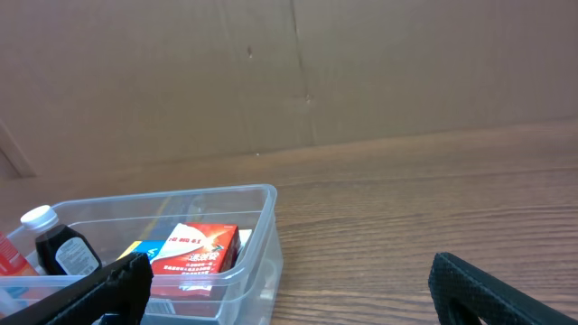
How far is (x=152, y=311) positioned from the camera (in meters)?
0.264

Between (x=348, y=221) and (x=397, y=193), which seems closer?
(x=348, y=221)

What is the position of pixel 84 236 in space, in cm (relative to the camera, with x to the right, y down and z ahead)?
(-28.1, 10.6, 40.5)

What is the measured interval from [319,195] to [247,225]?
0.146 metres

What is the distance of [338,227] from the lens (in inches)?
15.20

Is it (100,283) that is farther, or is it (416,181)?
(416,181)

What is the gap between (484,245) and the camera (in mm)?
312

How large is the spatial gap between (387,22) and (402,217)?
1.145 ft

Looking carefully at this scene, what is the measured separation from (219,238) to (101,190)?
51.1 centimetres

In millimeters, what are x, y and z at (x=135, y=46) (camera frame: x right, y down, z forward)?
(-321, -244, 617)

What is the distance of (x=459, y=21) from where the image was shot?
0.496 m

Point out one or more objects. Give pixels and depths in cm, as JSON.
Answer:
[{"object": "dark bottle", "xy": [62, 253], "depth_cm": 34.6}]

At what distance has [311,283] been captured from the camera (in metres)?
0.314

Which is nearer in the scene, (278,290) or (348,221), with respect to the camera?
(278,290)

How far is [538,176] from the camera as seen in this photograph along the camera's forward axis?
0.395 metres

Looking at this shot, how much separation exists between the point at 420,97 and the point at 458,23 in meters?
0.134

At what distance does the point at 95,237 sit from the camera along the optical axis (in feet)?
1.329

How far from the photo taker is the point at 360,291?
0.294 meters
